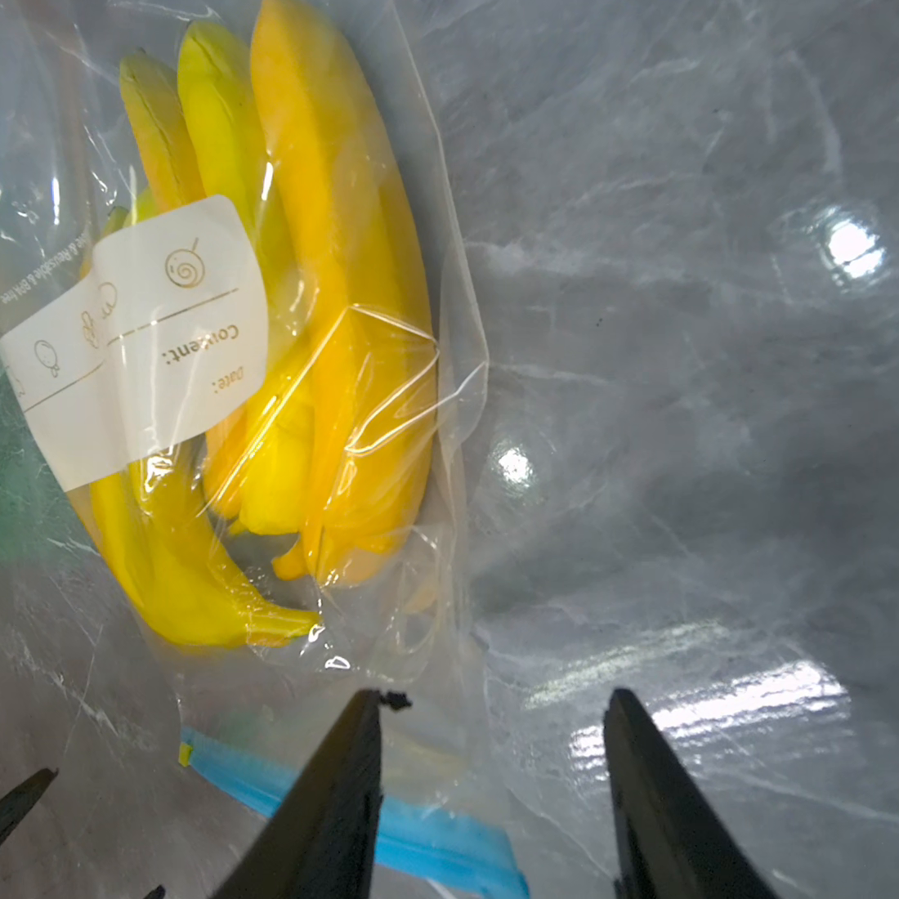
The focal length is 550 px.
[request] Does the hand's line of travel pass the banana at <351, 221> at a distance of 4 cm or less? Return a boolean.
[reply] false
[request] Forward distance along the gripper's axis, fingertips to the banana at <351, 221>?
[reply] 3.9 in
